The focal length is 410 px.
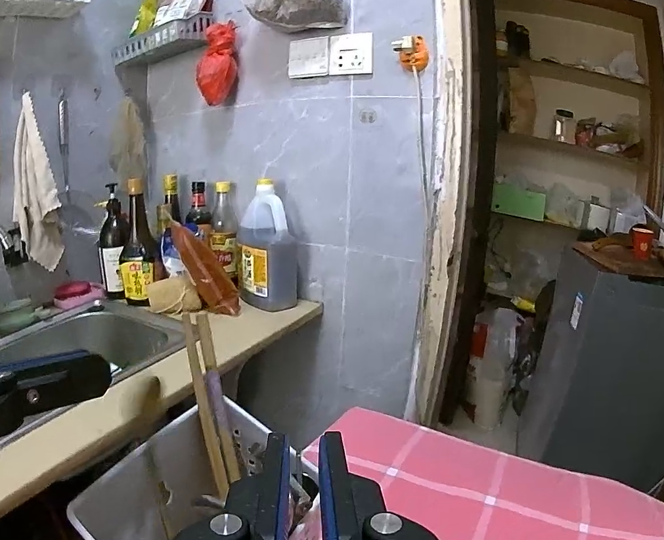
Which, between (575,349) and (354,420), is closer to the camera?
(354,420)

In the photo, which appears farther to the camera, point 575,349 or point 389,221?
point 575,349

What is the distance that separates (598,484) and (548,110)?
185.2 centimetres

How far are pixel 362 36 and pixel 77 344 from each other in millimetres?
849

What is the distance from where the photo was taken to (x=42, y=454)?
331 mm

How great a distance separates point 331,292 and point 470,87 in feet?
1.602

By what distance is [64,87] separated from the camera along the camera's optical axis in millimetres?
719

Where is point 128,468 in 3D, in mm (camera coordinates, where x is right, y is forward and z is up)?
(-95, 155, -90)

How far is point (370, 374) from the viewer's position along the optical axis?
81.8 cm

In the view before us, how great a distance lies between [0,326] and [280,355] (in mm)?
635

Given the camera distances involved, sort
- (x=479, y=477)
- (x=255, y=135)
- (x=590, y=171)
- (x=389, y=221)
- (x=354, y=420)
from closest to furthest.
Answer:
1. (x=479, y=477)
2. (x=354, y=420)
3. (x=389, y=221)
4. (x=255, y=135)
5. (x=590, y=171)

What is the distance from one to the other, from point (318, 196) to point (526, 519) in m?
0.652

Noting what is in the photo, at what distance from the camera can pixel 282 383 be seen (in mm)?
927

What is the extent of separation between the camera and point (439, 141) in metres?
0.671

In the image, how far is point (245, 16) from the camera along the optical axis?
2.496 feet

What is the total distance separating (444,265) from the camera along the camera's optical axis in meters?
0.717

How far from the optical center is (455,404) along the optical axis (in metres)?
1.616

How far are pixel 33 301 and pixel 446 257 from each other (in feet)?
2.882

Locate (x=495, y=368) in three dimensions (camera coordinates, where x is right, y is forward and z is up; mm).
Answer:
(677, 1531, -379)

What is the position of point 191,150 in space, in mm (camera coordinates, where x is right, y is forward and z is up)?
(-328, 909, 299)

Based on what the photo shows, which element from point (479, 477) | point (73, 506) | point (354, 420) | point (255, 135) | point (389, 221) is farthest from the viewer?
point (255, 135)

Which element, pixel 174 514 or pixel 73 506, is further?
pixel 174 514

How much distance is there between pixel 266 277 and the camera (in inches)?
29.72
